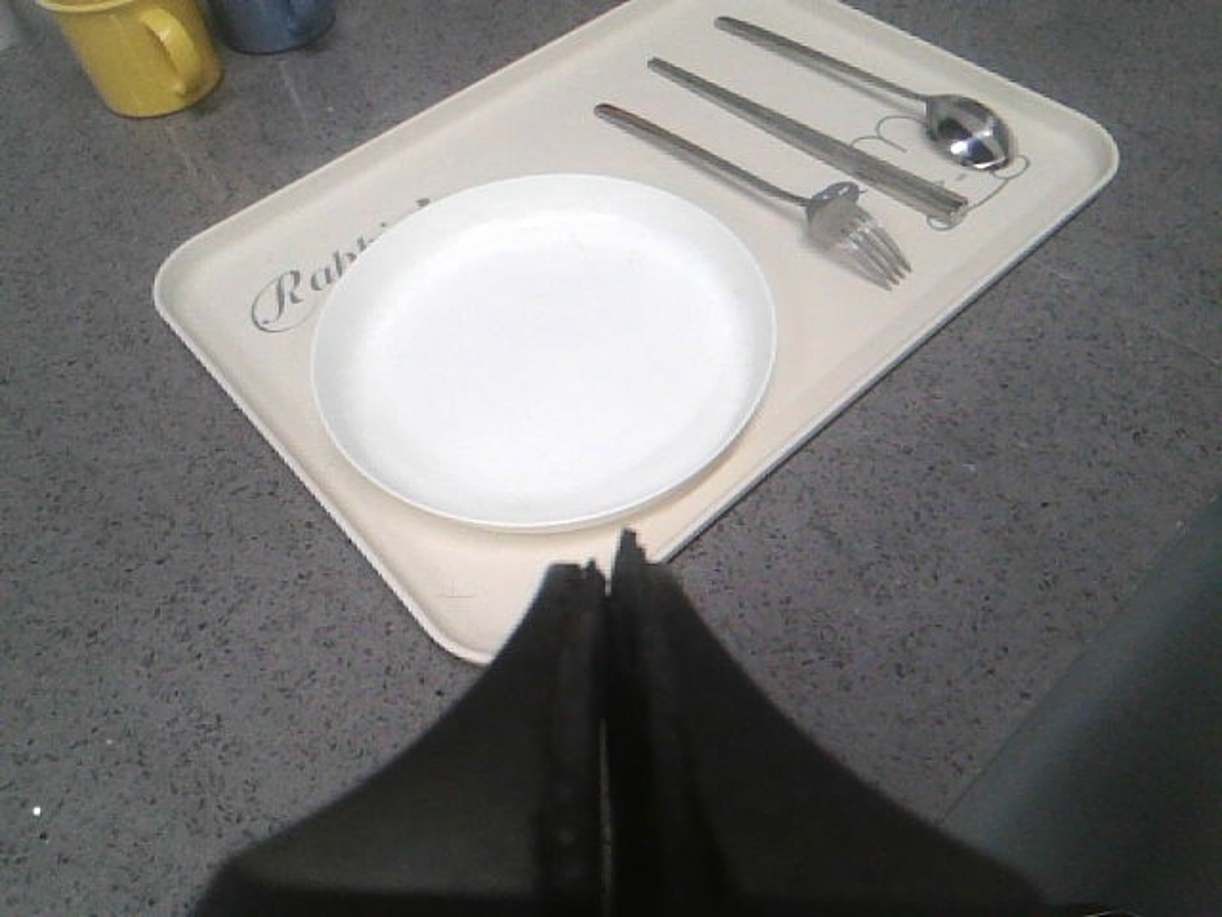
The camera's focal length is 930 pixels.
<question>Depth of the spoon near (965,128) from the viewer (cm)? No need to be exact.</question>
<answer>45cm</answer>
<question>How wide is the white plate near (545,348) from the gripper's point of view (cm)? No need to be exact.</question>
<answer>18cm</answer>
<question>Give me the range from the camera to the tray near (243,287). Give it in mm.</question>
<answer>422mm</answer>
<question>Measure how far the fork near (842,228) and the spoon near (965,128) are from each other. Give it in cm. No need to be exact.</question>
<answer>9cm</answer>
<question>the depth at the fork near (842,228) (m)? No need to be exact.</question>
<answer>0.41m</answer>
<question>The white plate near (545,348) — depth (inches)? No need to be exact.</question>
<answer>15in</answer>
